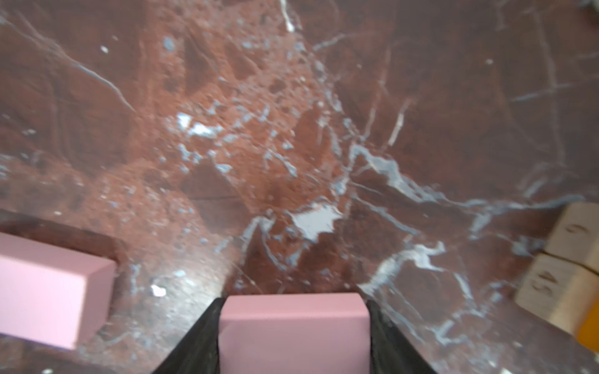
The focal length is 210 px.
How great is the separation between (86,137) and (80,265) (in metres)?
0.05

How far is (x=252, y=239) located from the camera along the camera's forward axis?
3.78 inches

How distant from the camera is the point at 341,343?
81mm

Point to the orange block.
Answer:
(588,330)

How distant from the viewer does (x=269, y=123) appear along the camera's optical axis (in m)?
0.09

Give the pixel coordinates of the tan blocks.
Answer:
[564,259]

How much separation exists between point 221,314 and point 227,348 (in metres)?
0.01

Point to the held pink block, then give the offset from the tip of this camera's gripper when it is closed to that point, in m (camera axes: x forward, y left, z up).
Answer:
(293, 330), offset (-0.014, -0.002, 0.000)

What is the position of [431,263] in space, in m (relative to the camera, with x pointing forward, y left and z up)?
(0.098, -0.065, -0.033)

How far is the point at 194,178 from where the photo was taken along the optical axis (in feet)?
0.31

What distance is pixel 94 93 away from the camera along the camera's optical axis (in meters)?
0.09

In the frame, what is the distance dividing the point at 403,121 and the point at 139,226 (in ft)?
0.41

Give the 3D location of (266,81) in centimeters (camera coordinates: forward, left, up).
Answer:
(9.1, 1.1, 4.3)

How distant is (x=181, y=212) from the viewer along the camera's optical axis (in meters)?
0.10

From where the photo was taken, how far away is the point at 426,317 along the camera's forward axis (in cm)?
10.0

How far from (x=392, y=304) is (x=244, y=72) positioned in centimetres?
11.9

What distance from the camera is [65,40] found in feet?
0.29
